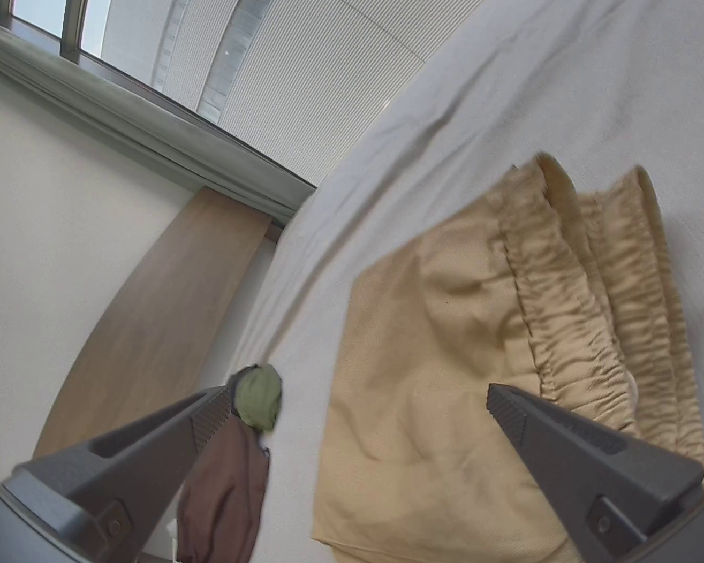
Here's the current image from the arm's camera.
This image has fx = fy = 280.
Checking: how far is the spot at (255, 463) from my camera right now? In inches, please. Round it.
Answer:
14
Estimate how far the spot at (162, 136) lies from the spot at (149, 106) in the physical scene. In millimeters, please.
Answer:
156
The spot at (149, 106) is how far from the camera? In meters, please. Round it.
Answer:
0.90
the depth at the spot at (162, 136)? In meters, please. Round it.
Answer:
0.97
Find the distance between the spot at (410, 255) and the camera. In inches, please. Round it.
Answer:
9
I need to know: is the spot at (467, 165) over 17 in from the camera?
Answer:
Nope
